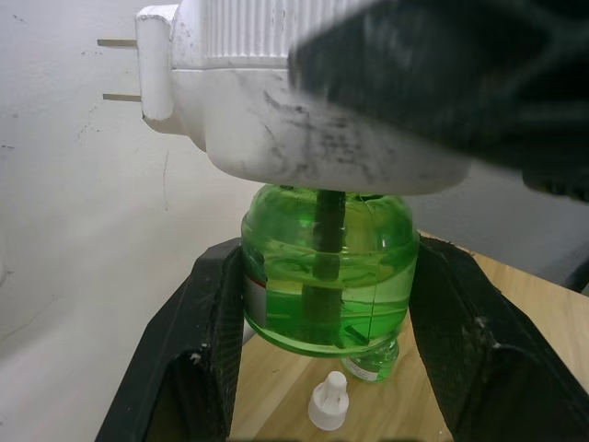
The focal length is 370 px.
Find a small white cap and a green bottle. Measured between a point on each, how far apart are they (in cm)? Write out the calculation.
Small white cap: pixel (329, 402), depth: about 25.2 cm
Green bottle: pixel (327, 275), depth: about 7.2 cm
Difference in the image plane: about 11.8 cm
Depth difference = 25.2 - 7.2 = 18.0 cm
Straight-line distance = sqrt(difference in the image plane^2 + depth difference^2) = sqrt(11.8^2 + 18.0^2) = 21.5 cm
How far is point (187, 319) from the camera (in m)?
0.063
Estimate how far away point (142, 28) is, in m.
0.070
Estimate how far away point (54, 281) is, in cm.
14.8
